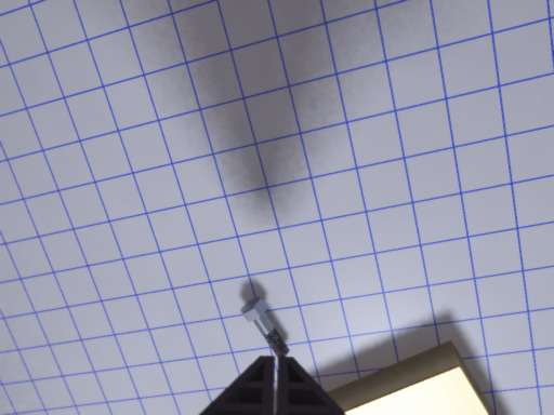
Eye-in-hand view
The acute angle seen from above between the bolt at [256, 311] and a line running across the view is 58 deg.
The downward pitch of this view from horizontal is 71 deg.
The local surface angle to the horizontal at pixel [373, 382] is 90 deg.
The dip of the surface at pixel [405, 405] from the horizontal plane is 0 deg.
